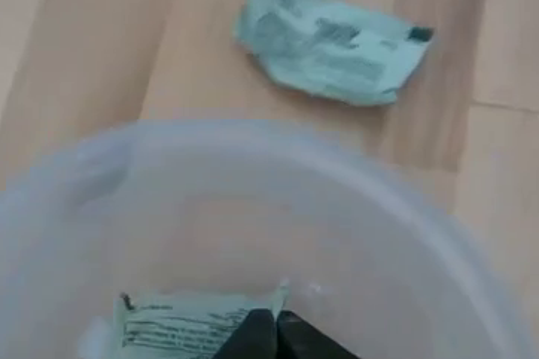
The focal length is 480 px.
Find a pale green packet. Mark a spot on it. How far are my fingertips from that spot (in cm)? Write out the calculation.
Where the fingertips would meet: at (271, 329), depth ~ 10.9 cm
Pale green packet: at (334, 49), depth ~ 13.9 cm
Ahead = object depth - fingertip depth = 13.9 - 10.9 = 3.0 cm
Right of the fingertips ~ 2.1 cm
Down from the fingertips ~ -7.6 cm
Straight-line distance = sqrt(ahead**2 + right**2 + down**2) = sqrt(3.0**2 + 2.1**2 + (-7.6)**2) = 8.4 cm
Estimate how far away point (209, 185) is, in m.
0.141
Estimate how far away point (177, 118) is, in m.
0.147
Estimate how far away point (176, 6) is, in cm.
15.5
